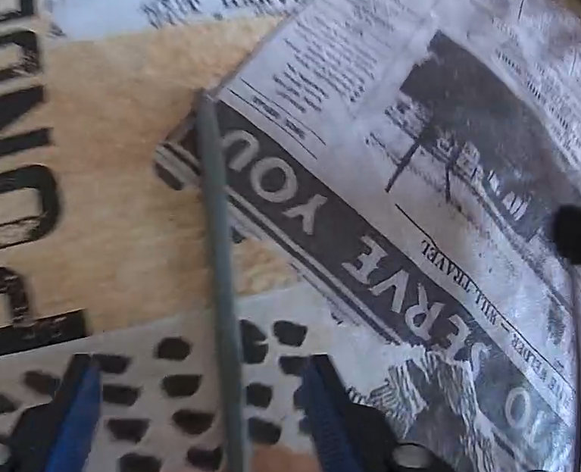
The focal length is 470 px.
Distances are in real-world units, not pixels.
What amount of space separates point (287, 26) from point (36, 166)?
0.377 ft

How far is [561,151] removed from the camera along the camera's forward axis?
206mm

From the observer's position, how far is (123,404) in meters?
0.12

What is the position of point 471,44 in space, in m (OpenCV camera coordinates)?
(0.096, -0.096, 0.211)

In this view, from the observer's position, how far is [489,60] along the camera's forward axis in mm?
211

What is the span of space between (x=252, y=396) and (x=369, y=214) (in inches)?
2.87

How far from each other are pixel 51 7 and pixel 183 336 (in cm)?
14.2

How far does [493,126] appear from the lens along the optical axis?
0.19 metres

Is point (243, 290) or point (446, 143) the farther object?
point (446, 143)

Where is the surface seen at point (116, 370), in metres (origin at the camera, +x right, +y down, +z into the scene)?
(-0.048, 0.039, 0.121)

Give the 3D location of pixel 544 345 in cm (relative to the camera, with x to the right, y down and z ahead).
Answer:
(10.6, 4.2, 16.7)

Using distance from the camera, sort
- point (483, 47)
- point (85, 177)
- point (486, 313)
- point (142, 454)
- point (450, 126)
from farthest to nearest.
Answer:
point (483, 47) > point (450, 126) > point (486, 313) > point (85, 177) > point (142, 454)

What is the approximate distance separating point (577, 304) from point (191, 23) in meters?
0.20

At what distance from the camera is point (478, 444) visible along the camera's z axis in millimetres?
145

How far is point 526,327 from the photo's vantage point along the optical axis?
0.546 ft

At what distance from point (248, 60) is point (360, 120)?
48 millimetres

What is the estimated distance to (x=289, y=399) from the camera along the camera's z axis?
0.434 feet

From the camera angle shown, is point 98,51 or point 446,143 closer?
point 98,51

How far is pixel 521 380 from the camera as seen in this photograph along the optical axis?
0.519ft

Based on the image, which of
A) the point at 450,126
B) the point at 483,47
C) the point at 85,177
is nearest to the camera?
the point at 85,177

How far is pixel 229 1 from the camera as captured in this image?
18.0 cm

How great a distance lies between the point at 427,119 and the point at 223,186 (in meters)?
0.09

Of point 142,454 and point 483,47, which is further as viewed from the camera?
point 483,47
